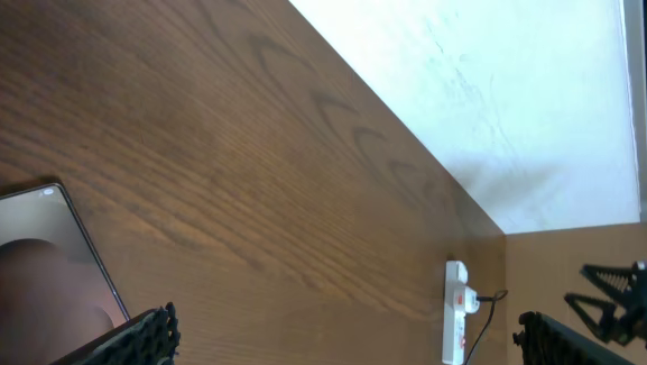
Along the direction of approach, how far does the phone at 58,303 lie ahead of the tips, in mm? Roughly 121 mm.
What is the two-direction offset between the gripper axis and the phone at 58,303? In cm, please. It's 20.6 cm left and 10.0 cm down.
